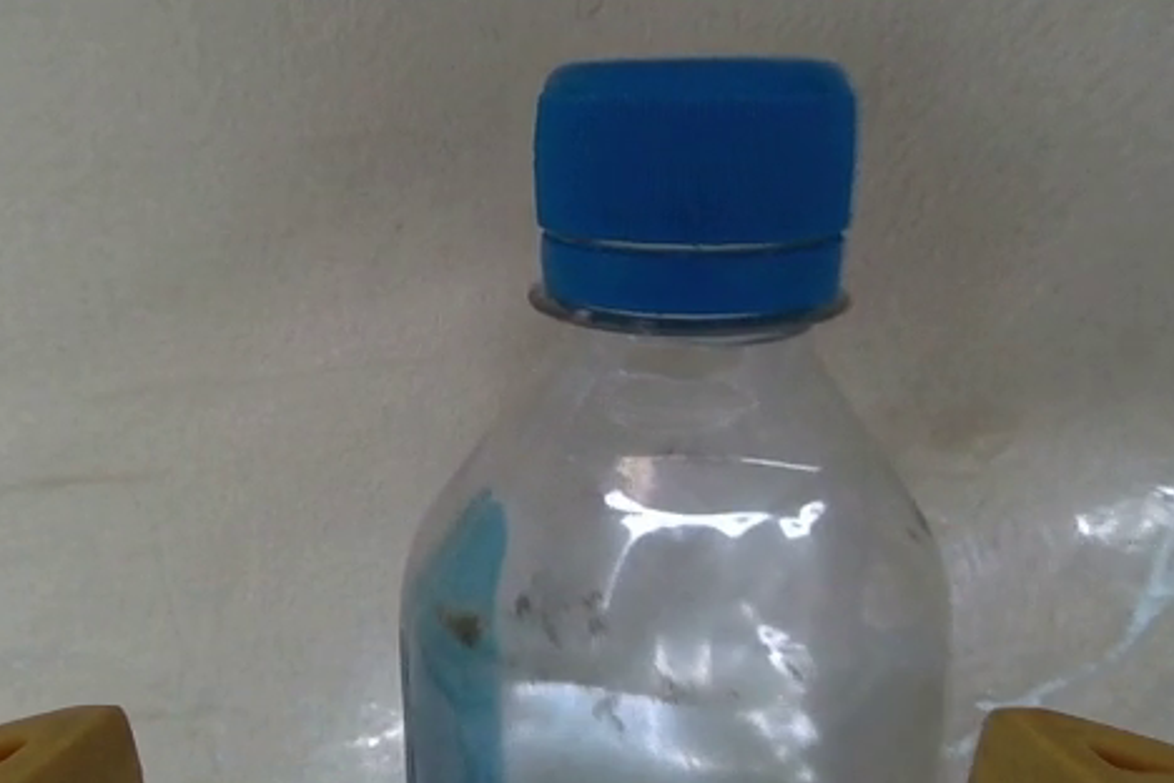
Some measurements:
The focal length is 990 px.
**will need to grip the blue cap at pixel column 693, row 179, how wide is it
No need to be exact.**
3cm

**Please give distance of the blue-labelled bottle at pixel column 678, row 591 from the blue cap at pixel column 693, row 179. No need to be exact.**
6cm

